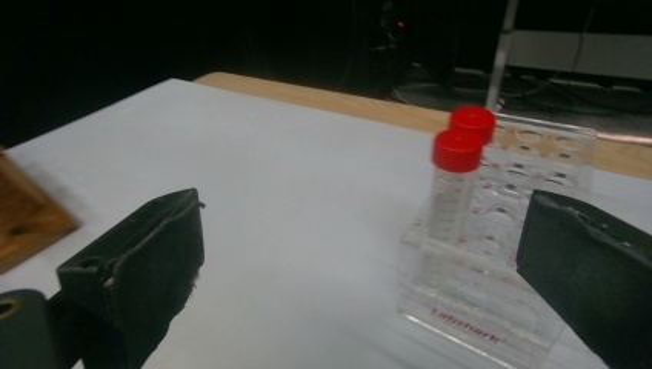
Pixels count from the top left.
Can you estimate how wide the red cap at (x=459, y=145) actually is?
0.018 m

